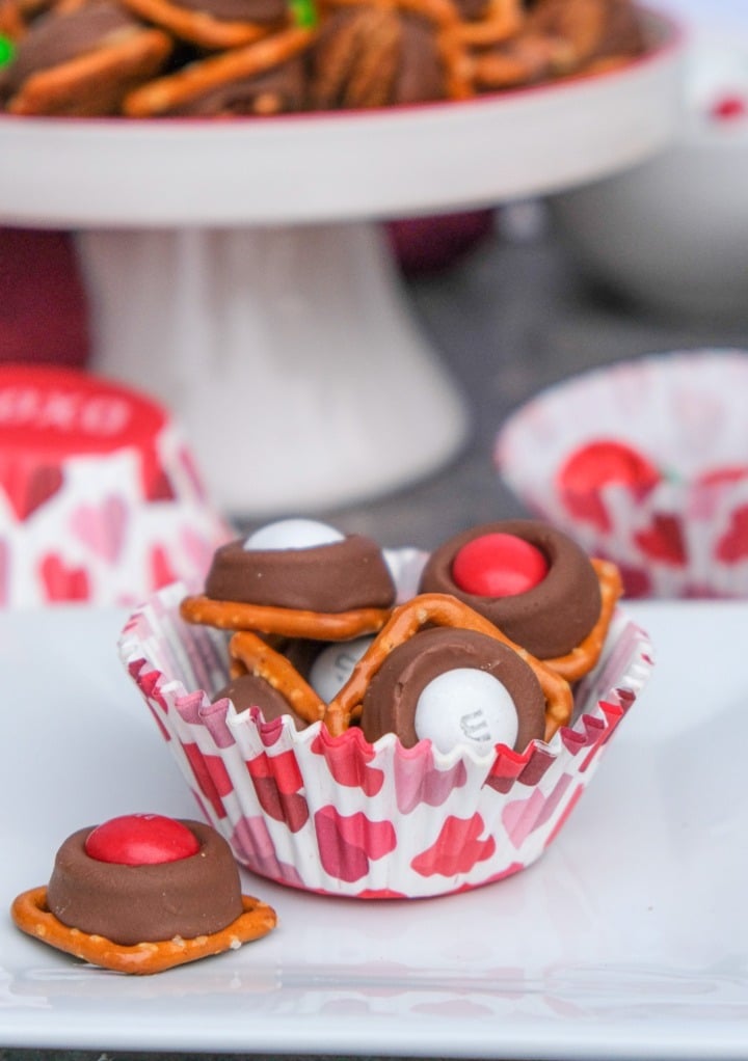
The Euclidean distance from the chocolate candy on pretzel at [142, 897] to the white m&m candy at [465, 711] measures 4.5 centimeters.
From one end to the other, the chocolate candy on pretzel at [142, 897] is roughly 3.0 centimeters.
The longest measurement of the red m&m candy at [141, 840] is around 1.4 centimeters.
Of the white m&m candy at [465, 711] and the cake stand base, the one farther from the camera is the cake stand base.
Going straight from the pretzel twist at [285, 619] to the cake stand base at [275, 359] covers 25.0 centimeters.
